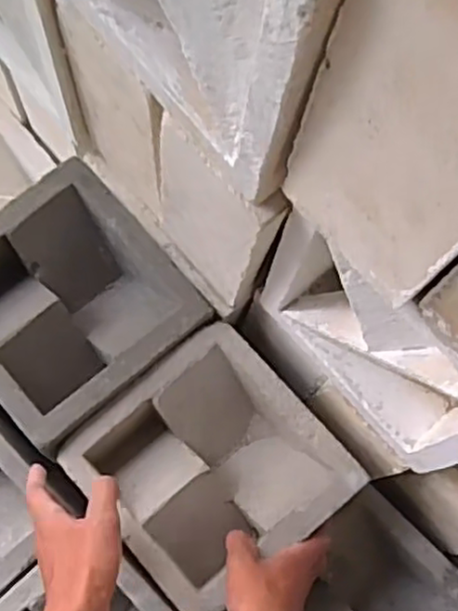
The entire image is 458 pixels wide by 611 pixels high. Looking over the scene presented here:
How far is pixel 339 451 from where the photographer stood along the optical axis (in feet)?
1.929

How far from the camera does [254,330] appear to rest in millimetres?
697

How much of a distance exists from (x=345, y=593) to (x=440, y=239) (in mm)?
465

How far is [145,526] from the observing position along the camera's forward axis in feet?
1.897

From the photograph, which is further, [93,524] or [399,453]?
[399,453]

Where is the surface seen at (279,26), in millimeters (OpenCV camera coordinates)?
(19, -108, 301)

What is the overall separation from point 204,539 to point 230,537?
2.9 centimetres

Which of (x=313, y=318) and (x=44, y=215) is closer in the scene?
(x=313, y=318)

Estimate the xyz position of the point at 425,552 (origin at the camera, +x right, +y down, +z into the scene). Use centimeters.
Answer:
(19.1, 24.0, 65.8)

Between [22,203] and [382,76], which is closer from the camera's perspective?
[382,76]

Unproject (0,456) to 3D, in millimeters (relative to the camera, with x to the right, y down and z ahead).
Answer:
(-230, 152, 668)

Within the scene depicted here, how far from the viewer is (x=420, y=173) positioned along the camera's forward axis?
0.320m

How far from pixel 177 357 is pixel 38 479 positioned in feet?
0.536

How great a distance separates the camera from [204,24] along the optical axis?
1.241 feet

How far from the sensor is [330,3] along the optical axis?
28.5 cm

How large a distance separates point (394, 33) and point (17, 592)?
0.564 meters

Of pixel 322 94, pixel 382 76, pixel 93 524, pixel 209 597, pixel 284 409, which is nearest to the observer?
pixel 382 76

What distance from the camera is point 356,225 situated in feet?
1.253

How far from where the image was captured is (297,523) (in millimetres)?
574

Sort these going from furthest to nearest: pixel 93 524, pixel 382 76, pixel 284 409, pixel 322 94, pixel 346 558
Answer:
pixel 346 558 → pixel 284 409 → pixel 93 524 → pixel 322 94 → pixel 382 76

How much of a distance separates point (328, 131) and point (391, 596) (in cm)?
53.3

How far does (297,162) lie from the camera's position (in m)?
0.390
